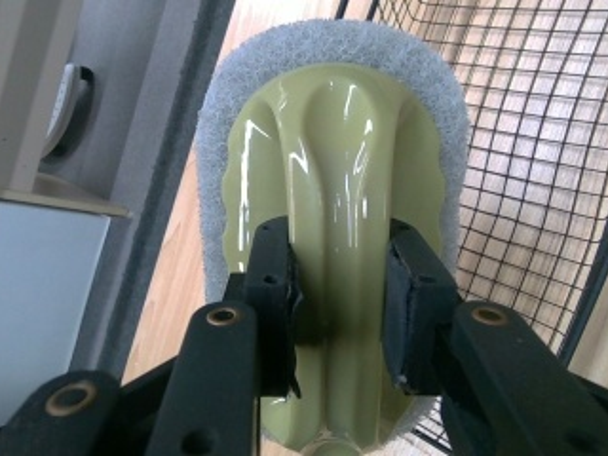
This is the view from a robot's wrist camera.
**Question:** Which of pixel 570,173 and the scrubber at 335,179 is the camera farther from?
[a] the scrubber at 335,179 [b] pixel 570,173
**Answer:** [b]

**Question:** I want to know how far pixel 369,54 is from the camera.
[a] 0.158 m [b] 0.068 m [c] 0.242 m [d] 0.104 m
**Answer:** [d]

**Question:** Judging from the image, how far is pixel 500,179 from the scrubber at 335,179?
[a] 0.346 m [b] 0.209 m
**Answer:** [b]

